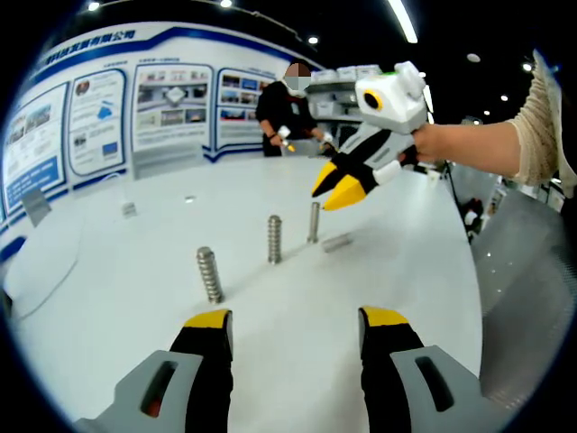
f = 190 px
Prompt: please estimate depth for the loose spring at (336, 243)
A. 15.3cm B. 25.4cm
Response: B

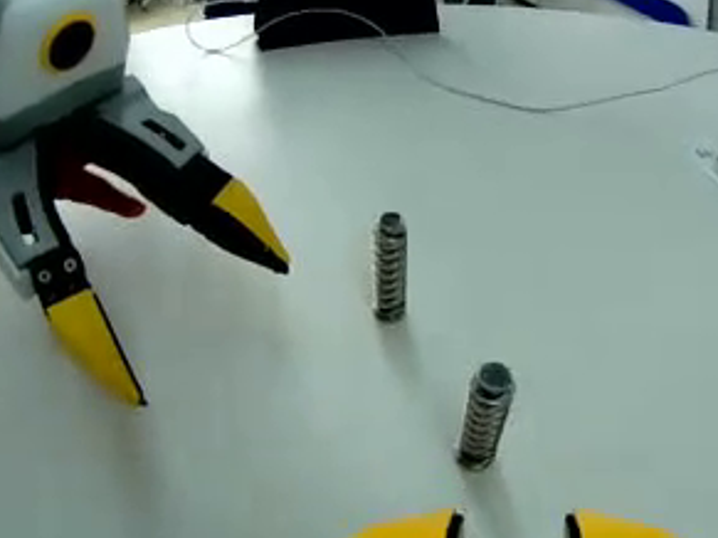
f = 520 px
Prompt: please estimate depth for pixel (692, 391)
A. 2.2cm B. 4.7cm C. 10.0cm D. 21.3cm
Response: D

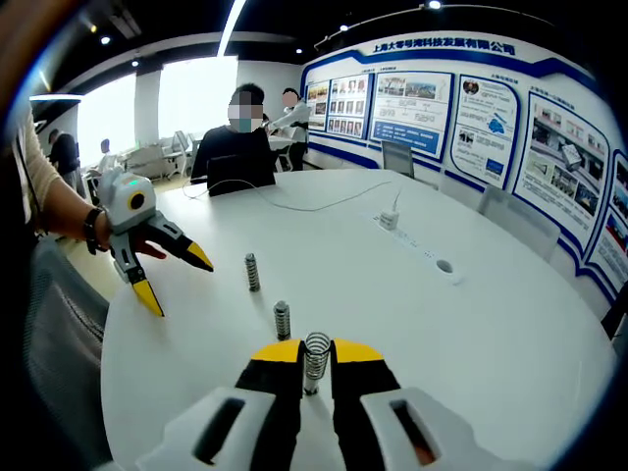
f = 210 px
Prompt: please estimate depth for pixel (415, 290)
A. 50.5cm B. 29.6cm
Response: B

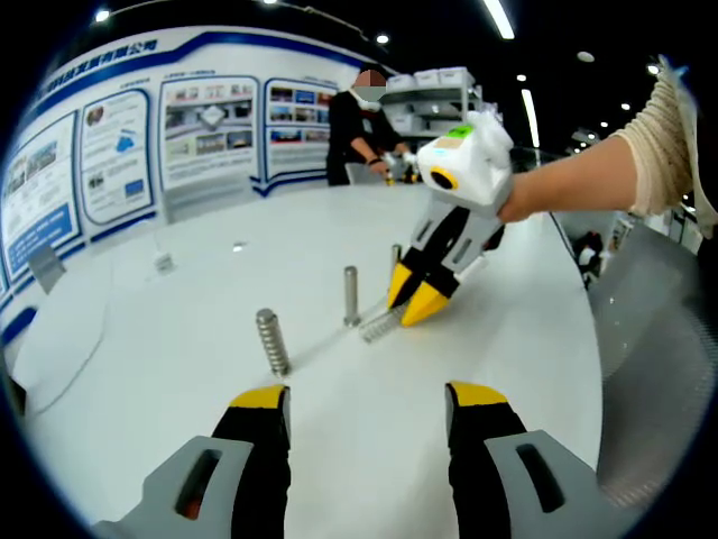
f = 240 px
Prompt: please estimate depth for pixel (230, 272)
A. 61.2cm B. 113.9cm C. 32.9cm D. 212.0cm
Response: C

